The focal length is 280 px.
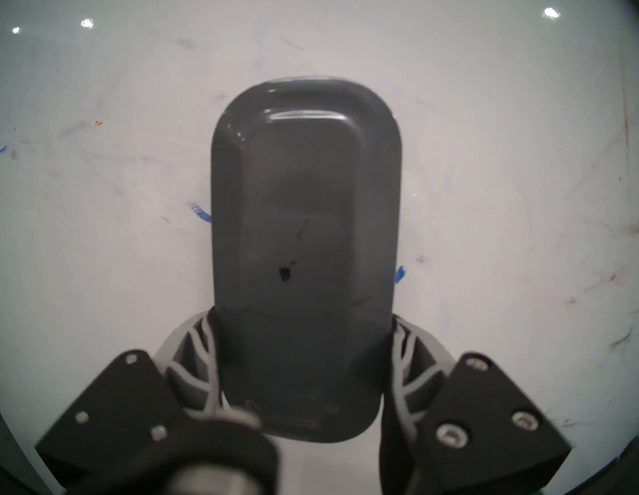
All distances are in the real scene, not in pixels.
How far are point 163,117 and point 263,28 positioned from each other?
5.5cm

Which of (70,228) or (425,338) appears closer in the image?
(425,338)

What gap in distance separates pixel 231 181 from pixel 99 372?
0.568 feet

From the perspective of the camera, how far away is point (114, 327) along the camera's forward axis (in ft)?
0.46

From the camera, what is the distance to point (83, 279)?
0.437ft

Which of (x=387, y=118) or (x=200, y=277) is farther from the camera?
(x=200, y=277)

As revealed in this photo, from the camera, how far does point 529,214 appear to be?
10.3 centimetres

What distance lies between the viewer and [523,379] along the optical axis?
125 mm

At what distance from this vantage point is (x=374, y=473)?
0.502 ft

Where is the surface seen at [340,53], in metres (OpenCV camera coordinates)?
(0.008, -0.071, 0.092)

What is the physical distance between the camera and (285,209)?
7.9 cm

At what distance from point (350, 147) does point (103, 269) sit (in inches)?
5.54

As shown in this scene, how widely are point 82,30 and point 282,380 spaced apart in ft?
0.60

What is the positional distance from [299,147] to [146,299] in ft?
0.38

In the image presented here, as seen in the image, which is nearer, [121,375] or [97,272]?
[121,375]

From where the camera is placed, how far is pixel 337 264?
82mm

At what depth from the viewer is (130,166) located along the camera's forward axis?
0.368 feet

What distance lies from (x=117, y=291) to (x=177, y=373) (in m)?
0.09

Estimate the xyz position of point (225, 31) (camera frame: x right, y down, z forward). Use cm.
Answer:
(-3.6, -8.4, 9.3)

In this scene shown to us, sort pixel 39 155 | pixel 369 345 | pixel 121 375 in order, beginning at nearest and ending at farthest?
pixel 121 375, pixel 369 345, pixel 39 155

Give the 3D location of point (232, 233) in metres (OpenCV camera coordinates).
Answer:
(-0.028, -0.004, 0.084)

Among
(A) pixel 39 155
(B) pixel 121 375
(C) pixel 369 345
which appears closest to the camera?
(B) pixel 121 375

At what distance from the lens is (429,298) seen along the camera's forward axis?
0.12 m
